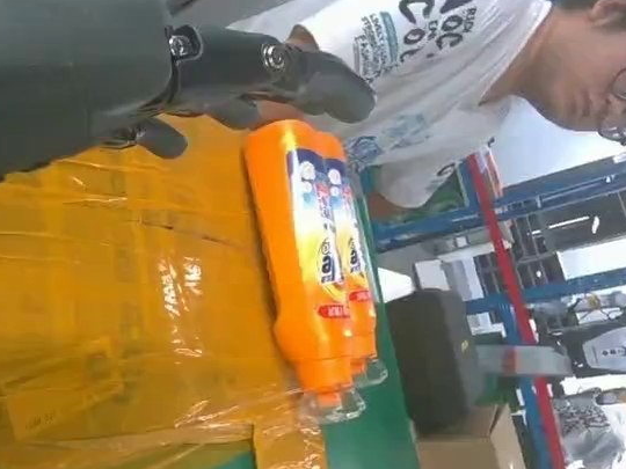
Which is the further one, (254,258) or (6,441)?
(254,258)

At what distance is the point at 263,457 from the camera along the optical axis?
0.422m

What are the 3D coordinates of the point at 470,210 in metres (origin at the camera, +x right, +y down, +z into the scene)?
(0.791, -0.121, 2.611)

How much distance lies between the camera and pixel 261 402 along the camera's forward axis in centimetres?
43.8

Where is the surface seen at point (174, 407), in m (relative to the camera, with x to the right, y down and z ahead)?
(-0.097, 0.121, 0.335)

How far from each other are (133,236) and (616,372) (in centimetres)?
312.7

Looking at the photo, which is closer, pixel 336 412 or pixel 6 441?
pixel 6 441

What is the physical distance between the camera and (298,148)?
1.665 feet

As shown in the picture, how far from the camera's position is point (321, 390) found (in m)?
0.456

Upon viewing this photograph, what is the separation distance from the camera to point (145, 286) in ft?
1.122

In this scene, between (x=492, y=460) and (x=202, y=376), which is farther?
(x=492, y=460)

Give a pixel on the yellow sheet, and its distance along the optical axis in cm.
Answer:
[79, 319], 28.2 cm

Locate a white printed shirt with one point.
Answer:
[438, 51]

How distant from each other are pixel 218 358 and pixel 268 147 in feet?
0.725

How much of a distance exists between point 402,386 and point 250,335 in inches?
18.15

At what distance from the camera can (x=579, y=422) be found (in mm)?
2944

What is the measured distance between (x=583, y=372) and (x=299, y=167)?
294.0 centimetres

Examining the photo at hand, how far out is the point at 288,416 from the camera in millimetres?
475

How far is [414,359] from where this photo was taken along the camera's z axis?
32.82 inches
